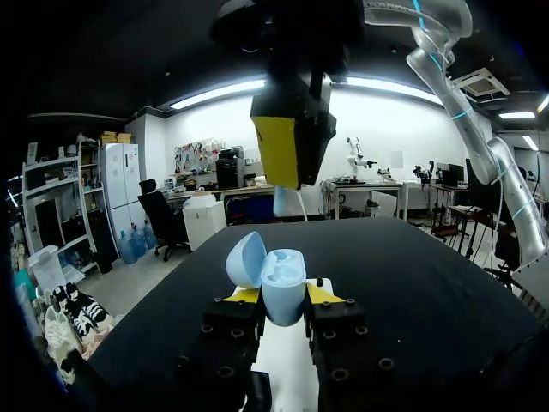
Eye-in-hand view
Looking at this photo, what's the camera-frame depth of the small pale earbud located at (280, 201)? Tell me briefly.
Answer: 0.11 meters, roughly.
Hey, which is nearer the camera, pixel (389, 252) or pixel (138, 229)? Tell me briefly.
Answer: Pixel (389, 252) sits closer.
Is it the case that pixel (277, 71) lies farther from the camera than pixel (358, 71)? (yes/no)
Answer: No.
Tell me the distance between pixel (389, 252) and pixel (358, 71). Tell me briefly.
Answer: Approximately 3.10 meters.
